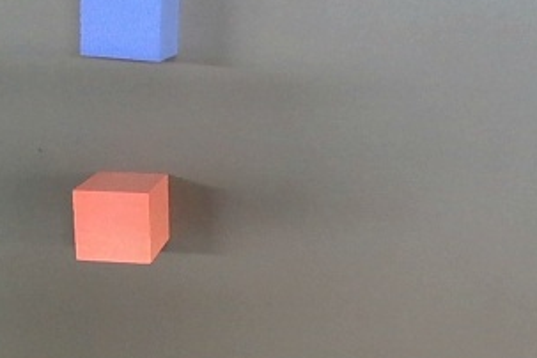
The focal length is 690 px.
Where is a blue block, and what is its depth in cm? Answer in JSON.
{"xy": [128, 15], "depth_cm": 50.2}
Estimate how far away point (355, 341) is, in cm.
63.2
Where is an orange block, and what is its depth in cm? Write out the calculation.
Location: (121, 210)
Endpoints: (75, 217), (167, 217)
Size in pixels = 167 - 75 = 92 px
True size ≈ 7.3 cm
Distance = focal length * true size / size in pixels = 690 * 7.3 / 92 = 54.8 cm
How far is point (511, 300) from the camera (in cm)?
61.8
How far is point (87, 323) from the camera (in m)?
0.635
